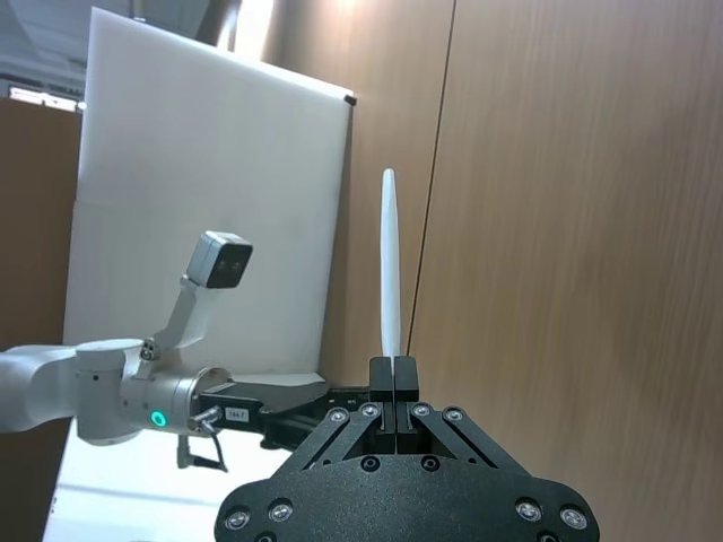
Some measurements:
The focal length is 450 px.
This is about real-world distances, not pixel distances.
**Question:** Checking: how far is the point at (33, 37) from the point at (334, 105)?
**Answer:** 117.0 inches

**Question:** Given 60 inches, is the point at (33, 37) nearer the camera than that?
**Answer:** no

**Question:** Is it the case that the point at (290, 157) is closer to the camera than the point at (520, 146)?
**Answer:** no

